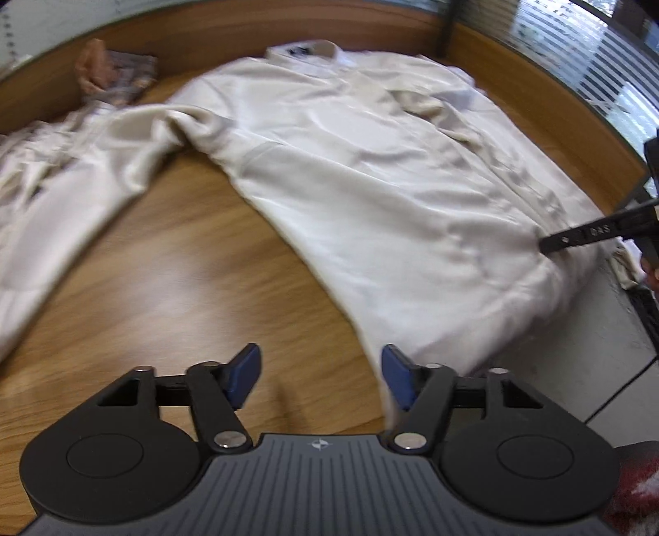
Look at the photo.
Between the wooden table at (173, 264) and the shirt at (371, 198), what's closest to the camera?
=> the wooden table
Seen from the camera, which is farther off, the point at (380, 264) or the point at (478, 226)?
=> the point at (478, 226)
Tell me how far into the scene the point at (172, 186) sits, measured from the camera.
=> 258 millimeters
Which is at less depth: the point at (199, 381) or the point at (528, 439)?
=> the point at (528, 439)
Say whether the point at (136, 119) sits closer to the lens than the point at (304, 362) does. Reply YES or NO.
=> NO
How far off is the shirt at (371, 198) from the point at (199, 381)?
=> 225 millimeters
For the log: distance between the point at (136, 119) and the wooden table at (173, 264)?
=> 224 millimeters
